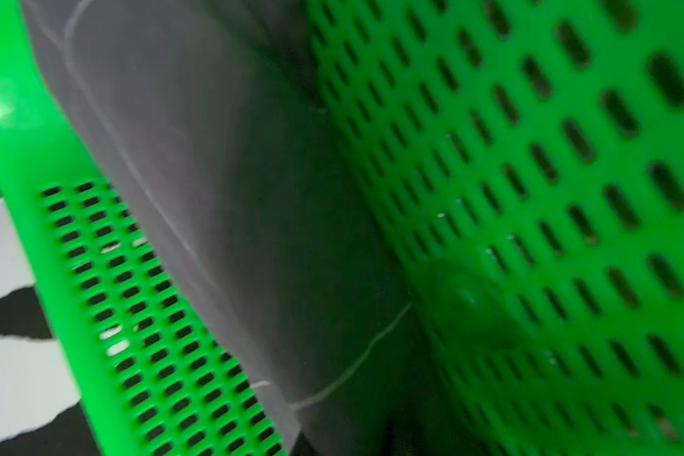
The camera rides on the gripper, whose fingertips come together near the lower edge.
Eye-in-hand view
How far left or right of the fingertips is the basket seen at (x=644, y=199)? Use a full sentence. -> The left-right offset of the basket seen at (x=644, y=199) with respect to the end effector is 1.5in right.
